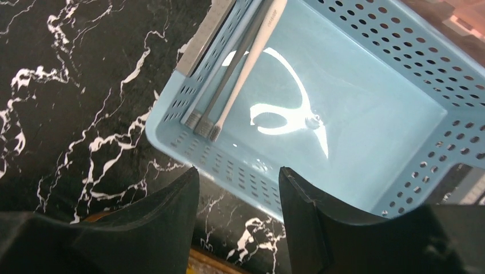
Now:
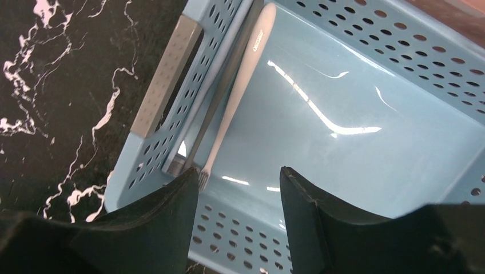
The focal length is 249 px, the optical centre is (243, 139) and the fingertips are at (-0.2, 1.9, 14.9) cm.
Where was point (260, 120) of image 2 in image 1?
[267, 86]
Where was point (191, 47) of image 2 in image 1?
[226, 14]
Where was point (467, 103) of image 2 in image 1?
[437, 89]
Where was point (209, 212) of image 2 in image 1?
[220, 158]
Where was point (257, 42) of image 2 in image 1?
[272, 19]
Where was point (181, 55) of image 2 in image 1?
[218, 20]
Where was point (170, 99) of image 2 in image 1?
[204, 52]
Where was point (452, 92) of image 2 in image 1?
[427, 80]
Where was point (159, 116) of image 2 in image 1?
[197, 62]
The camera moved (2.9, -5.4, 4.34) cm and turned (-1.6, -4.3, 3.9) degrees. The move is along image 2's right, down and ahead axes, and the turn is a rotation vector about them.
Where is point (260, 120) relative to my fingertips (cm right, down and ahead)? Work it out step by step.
Same point in image 1: (267, 86)
Lens distortion: small
Corrected for the turn = (267, 86) rotated by (1.6, 4.3, -3.9) degrees = (282, 76)
Disparity in y = 76 - 120 = -44 px
Pixels from centre = 76 - 139 = -63 px
Depth = (focal length × move down - pixels from centre × move ahead) / disparity = (249 × (-5.4) - (-63) × 4.34) / (-44) = (-1344.6 - (-273.42)) / (-44) = -1071.18 / (-44) = 24.3 cm
Right of the camera = (x - centre x) × depth / focal length = (260 - 243) × 24.3 / 249 = 1.7 cm
Down from the camera = (y - centre y) × depth / focal length = (120 - 139) × 24.3 / 249 = -1.9 cm
From the fingertips = (right, down, depth) - fingertips = (1.7, -1.9, 24.3) - (-0.2, 1.9, 14.9) = (1.9, -3.8, 9.4) cm
Between the fingers? no
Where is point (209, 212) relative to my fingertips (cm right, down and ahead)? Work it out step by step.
Same point in image 1: (220, 158)
Lens distortion: small
Corrected for the turn = (220, 158) rotated by (1.6, 4.3, -3.9) degrees = (240, 152)
Disparity in y = 152 - 212 = -60 px
Pixels from centre = 152 - 139 = 13 px
Depth = (focal length × move down - pixels from centre × move ahead) / disparity = (249 × (-5.4) - 13 × 4.34) / (-60) = (-1344.6 - 56.42) / (-60) = -1401.02 / (-60) = 23.4 cm
Right of the camera = (x - centre x) × depth / focal length = (209 - 243) × 23.4 / 249 = -3.2 cm
Down from the camera = (y - centre y) × depth / focal length = (212 - 139) × 23.4 / 249 = 6.9 cm
From the fingertips = (right, down, depth) - fingertips = (-3.2, 6.9, 23.4) - (-0.2, 1.9, 14.9) = (-3.0, 5.0, 8.5) cm
Between the fingers? no
